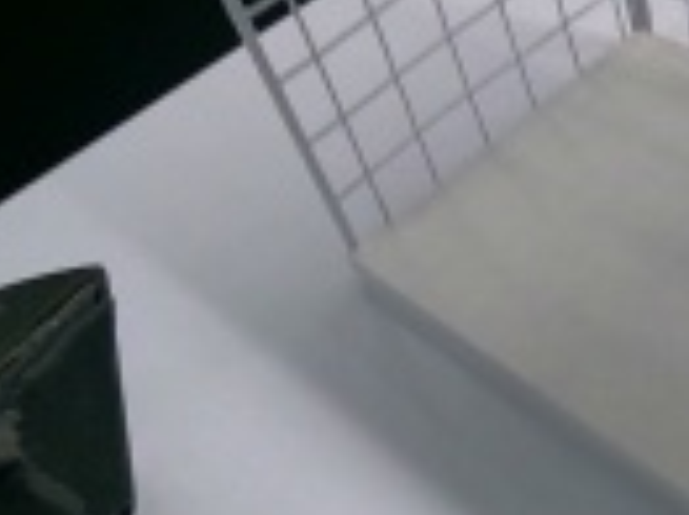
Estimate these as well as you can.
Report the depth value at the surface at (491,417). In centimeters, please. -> 35.6
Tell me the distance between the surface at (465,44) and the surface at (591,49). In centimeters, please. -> 6.2
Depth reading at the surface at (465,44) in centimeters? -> 50.1
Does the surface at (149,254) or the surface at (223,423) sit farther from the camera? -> surface at (149,254)
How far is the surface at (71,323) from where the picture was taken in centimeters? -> 8.9
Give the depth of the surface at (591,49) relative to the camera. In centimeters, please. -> 46.4
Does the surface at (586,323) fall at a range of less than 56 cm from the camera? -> yes
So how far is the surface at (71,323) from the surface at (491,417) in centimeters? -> 27.9
